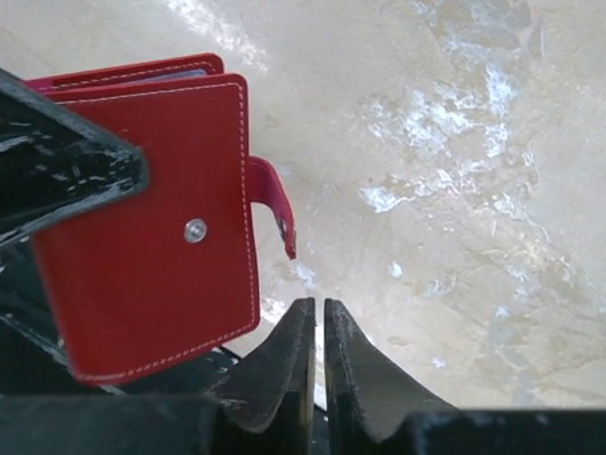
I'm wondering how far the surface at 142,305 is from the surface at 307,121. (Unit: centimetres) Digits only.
18.7
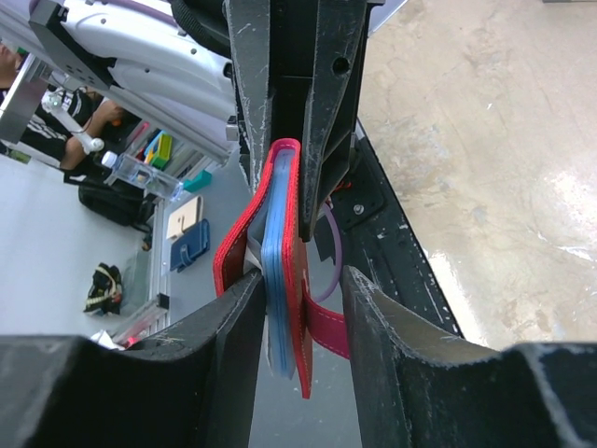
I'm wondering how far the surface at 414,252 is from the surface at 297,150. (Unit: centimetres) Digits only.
28.6
